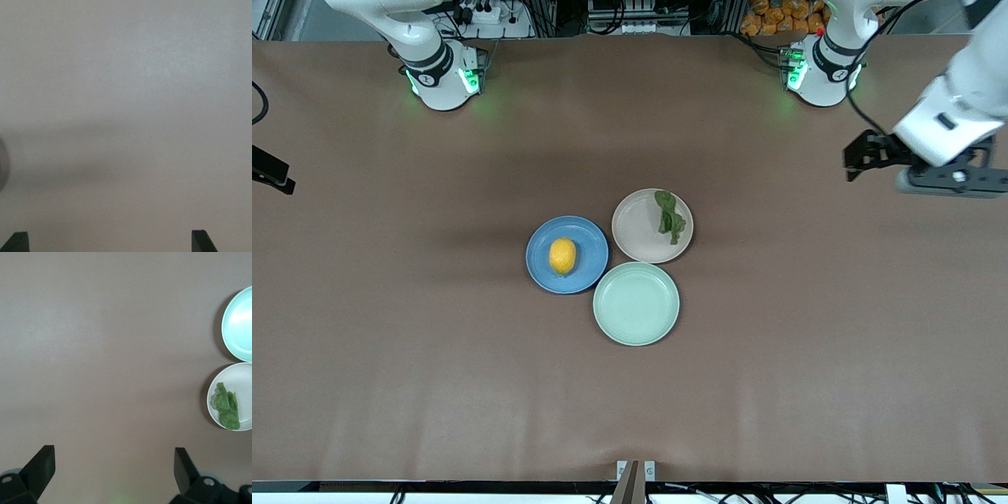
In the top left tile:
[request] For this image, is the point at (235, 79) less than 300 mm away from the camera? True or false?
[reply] false
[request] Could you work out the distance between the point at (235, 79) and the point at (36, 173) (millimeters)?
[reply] 485 mm
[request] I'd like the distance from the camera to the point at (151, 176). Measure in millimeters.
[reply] 620 mm
